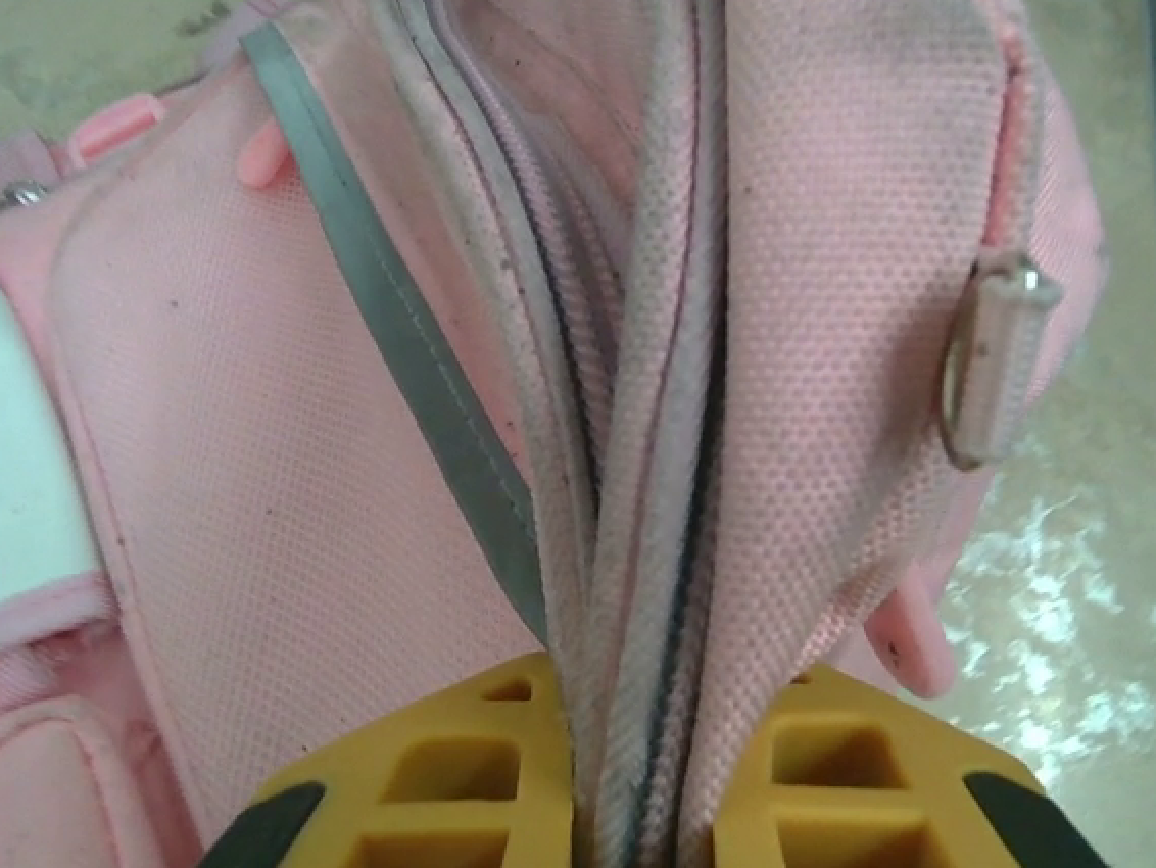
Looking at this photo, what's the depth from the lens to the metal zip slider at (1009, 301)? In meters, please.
Roughly 0.061 meters
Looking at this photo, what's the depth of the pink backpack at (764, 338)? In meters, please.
Roughly 0.066 meters
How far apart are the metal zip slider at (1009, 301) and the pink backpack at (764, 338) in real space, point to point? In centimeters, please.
Roughly 1.9 centimeters
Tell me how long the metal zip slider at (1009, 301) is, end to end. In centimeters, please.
Roughly 1.8 centimeters
